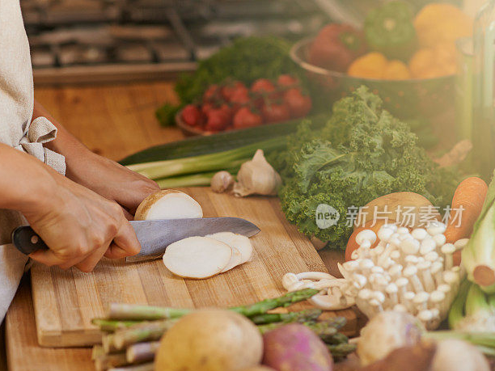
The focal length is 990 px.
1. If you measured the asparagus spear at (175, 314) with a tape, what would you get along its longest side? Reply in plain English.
The actual length of the asparagus spear at (175, 314) is close to 0.8 feet.
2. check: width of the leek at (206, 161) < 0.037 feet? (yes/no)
No
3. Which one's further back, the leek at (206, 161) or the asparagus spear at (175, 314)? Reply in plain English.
From the camera's viewpoint, the farther of the leek at (206, 161) and the asparagus spear at (175, 314) is the leek.
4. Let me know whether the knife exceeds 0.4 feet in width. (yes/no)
No
